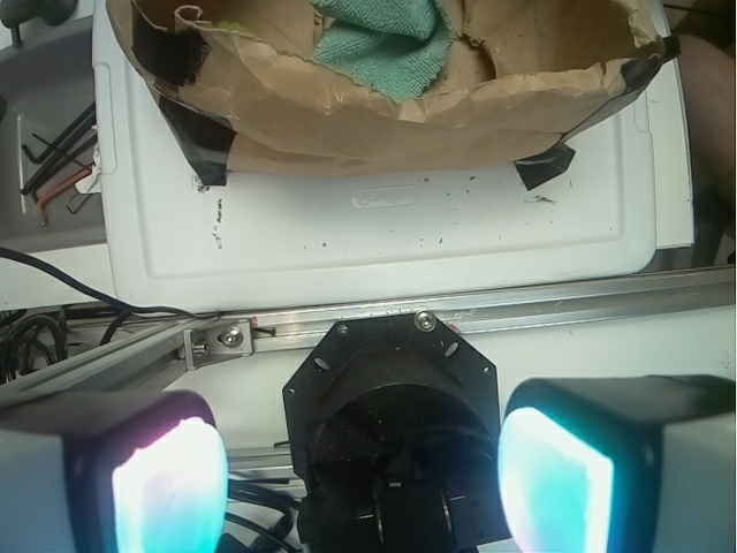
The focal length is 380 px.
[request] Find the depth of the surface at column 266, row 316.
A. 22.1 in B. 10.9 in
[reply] B
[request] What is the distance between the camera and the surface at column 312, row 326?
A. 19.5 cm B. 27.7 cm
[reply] B
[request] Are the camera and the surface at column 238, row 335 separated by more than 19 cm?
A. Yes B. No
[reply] A
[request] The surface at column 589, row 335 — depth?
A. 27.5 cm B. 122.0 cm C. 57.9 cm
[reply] A
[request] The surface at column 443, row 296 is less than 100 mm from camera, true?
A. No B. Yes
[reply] A
